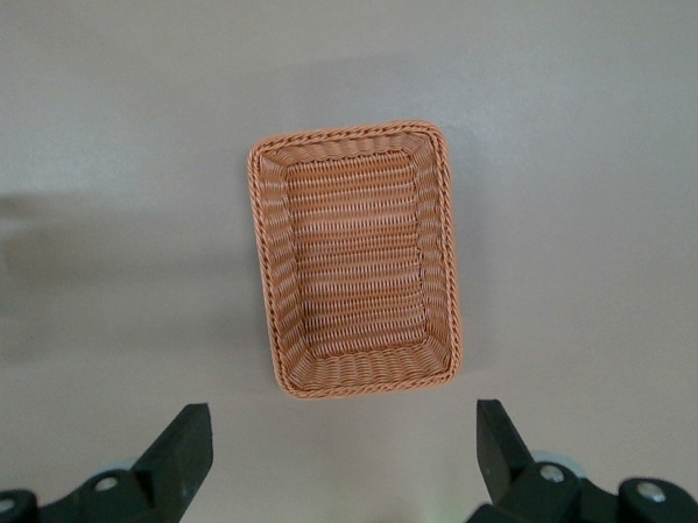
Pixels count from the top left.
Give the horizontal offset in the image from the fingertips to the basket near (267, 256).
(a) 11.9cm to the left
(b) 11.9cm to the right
(a) 11.9cm to the left

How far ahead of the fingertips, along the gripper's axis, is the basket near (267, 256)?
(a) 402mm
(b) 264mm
(a) 402mm

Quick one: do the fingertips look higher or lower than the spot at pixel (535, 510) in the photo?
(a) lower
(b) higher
(b) higher

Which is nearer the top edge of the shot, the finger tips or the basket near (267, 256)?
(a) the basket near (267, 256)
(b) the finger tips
(a) the basket near (267, 256)

